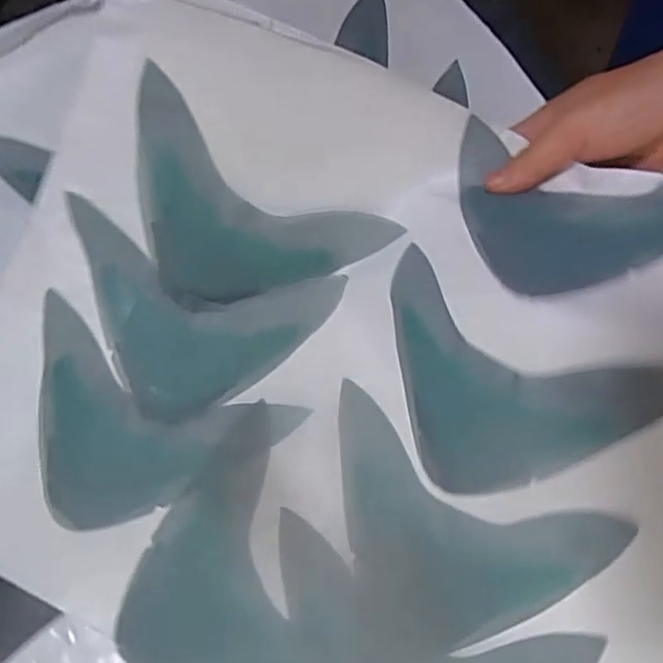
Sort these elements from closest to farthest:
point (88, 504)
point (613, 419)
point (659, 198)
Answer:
point (613, 419) < point (659, 198) < point (88, 504)

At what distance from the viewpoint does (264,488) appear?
382 mm

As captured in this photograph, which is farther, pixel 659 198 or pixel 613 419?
pixel 659 198

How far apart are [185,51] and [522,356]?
0.251 m

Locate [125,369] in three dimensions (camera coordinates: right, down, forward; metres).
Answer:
(-0.130, 0.024, 0.405)

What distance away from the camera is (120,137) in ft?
1.282

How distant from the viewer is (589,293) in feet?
1.055

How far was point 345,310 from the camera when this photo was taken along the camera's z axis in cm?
41.1

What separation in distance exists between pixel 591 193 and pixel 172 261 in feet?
0.838

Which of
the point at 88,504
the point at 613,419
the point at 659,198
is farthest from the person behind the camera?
the point at 88,504

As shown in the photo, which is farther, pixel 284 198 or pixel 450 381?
pixel 284 198

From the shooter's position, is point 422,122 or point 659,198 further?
point 422,122

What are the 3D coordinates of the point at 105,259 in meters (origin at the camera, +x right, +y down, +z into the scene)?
(-0.145, -0.046, 0.411)

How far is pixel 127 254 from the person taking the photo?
41.3 centimetres

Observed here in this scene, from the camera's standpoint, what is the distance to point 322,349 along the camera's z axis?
406 millimetres

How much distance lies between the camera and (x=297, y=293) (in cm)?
41.7

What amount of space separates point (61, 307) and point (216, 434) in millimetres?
133

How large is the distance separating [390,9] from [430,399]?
0.418m

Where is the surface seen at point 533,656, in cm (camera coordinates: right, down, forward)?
(10.4, 16.8, 33.0)

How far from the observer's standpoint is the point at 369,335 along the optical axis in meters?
0.400

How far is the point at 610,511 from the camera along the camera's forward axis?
31.5 centimetres

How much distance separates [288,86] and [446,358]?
183mm

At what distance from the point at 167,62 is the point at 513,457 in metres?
0.293
